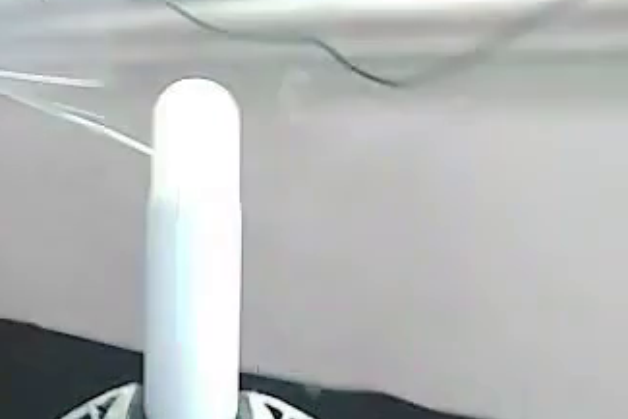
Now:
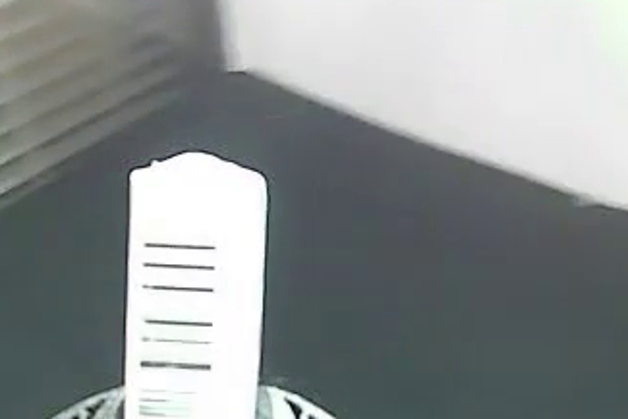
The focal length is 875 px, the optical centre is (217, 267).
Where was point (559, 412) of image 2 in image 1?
out of view
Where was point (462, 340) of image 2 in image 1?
out of view
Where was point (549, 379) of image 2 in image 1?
out of view
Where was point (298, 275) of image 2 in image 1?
out of view
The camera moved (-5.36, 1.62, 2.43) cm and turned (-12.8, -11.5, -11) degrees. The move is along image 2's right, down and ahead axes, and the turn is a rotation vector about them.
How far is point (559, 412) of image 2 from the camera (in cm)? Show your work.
In image 1: out of view, so can't triangulate
Depth ≈ 44.4 cm
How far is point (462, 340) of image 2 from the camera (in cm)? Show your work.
In image 1: out of view, so can't triangulate
Depth ≈ 50.0 cm
